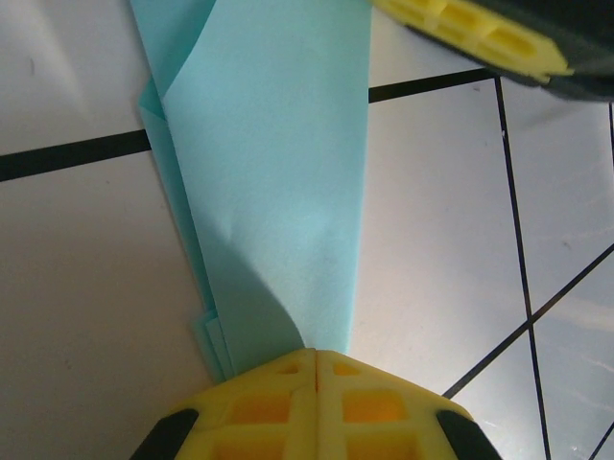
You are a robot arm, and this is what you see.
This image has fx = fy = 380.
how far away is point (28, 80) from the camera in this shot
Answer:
approximately 6.2 centimetres
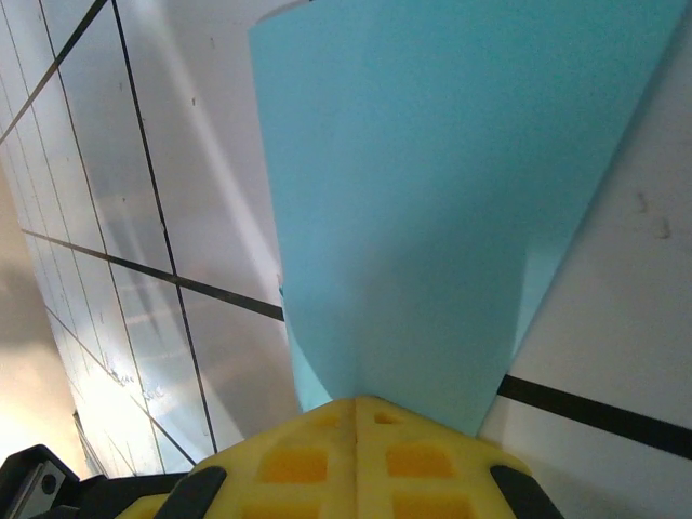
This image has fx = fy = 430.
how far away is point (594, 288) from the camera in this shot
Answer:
approximately 5.3 centimetres
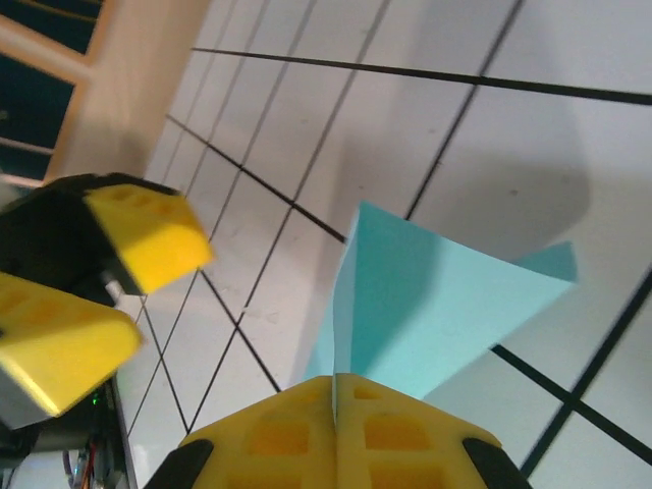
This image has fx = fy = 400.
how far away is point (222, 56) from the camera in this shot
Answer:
approximately 46.3 centimetres
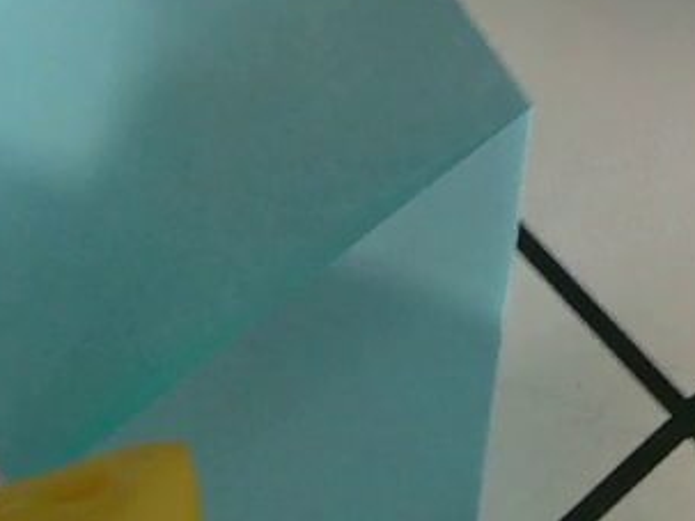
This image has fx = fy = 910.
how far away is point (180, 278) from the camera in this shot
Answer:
approximately 11.2 centimetres
